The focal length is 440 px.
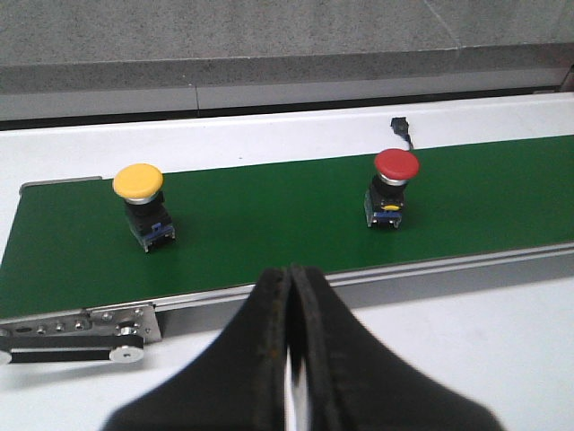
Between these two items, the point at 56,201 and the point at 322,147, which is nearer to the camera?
the point at 56,201

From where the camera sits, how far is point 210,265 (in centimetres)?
38.5

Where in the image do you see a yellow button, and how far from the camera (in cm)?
(143, 205), 35.3 cm

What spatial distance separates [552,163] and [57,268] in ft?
1.67

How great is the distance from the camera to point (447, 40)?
2.062ft

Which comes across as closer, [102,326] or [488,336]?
[102,326]

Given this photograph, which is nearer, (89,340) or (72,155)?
(89,340)

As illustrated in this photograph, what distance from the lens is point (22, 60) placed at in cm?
54.1

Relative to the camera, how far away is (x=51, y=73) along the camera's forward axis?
0.55 m

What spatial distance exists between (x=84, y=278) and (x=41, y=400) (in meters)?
0.11

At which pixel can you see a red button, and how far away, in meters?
[390, 189], 0.382 meters

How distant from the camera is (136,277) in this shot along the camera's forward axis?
374mm

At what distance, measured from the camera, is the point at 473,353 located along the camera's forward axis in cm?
41.4

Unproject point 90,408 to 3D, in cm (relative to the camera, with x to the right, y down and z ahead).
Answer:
(-16.4, 17.6, 36.7)

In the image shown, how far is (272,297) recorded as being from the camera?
99 mm

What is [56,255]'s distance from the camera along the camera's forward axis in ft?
1.26

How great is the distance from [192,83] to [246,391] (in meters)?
0.57

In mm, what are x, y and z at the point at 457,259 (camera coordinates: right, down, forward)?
(155, 59, 403)

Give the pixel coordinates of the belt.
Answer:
[269,225]

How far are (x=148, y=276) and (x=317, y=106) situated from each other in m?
0.39
